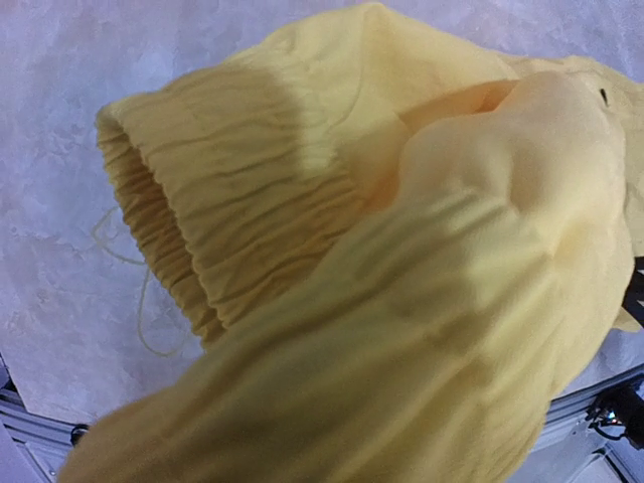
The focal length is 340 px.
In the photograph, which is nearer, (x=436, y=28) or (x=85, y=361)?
(x=436, y=28)

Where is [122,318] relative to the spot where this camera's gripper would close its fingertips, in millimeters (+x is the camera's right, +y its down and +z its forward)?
(-155, 12, 141)

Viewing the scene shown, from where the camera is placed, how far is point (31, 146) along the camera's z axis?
0.18 metres

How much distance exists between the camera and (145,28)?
16.7 centimetres

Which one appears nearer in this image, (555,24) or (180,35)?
(180,35)

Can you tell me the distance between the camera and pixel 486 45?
201mm

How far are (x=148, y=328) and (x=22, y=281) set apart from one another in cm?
12.1

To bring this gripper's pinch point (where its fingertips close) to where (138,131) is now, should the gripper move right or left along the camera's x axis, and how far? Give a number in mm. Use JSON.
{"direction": "left", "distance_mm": 71}

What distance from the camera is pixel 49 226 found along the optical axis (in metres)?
0.20

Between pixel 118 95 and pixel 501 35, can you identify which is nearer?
pixel 118 95

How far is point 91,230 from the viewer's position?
206 mm

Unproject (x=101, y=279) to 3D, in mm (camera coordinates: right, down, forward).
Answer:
(-164, 32, 220)

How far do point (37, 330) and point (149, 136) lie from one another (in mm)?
247

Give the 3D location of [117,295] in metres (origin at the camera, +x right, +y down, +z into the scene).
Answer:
(-0.153, 0.045, 0.226)

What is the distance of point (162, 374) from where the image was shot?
0.846 feet

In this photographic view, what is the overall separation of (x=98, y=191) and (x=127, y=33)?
10.6 cm

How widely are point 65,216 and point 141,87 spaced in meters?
0.11

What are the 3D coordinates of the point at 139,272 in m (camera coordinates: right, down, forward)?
(-0.130, 0.026, 0.223)

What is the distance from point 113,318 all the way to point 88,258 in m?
0.05

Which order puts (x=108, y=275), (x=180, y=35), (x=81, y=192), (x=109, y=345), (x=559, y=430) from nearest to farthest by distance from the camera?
(x=180, y=35) < (x=81, y=192) < (x=108, y=275) < (x=109, y=345) < (x=559, y=430)

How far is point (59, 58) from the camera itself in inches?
6.33

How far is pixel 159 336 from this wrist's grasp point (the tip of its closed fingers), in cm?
19.9

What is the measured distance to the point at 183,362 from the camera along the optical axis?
0.26m

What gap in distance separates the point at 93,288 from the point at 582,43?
1.497ft

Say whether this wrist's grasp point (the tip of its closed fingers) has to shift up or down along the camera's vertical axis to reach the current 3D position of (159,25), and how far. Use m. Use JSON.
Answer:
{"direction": "up", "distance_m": 0.183}

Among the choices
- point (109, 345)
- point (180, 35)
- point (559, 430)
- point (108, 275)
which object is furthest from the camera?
point (559, 430)

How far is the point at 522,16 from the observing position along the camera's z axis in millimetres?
195
